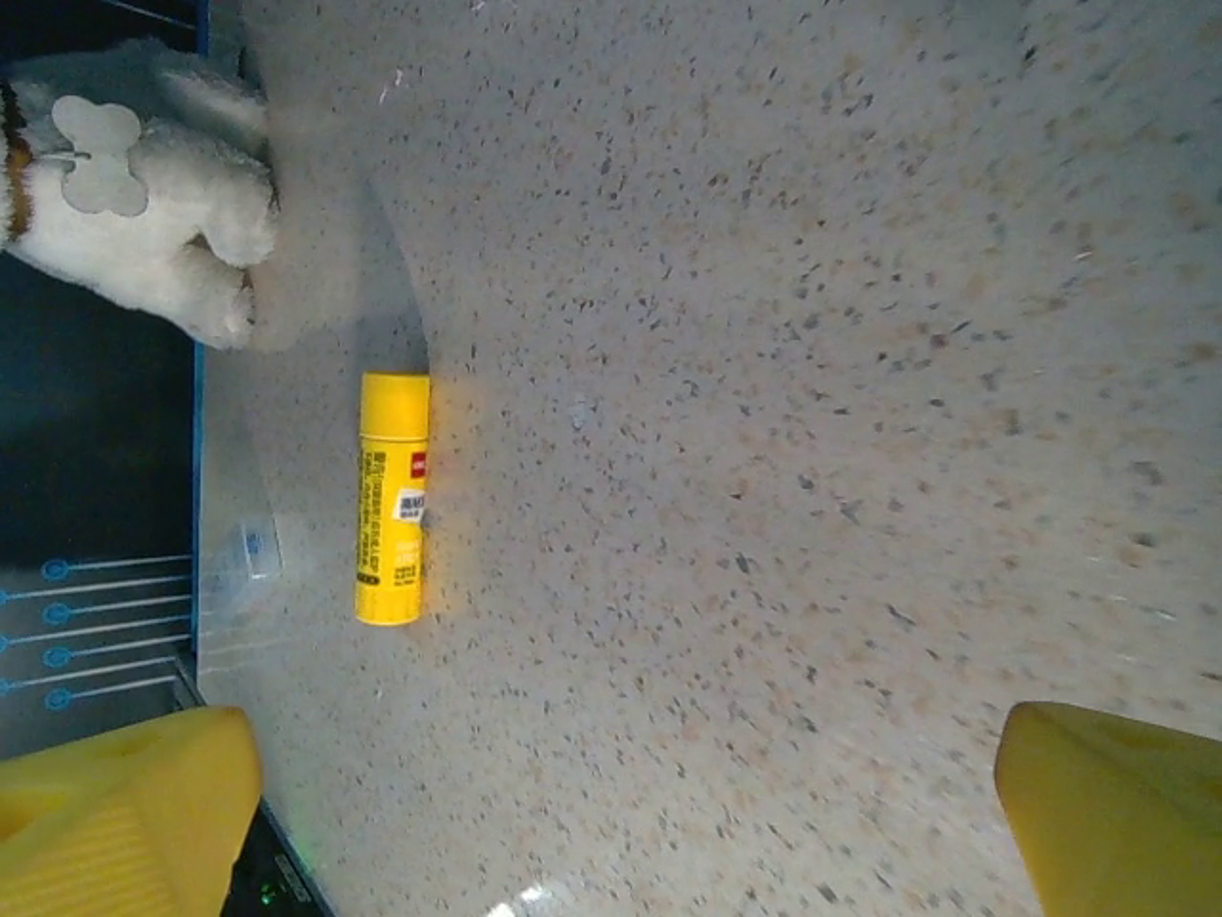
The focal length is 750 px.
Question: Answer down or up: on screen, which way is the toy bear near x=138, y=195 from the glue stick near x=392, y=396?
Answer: up

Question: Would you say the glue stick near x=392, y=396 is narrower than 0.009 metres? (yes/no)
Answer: no

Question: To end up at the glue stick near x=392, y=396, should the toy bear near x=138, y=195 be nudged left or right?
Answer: right

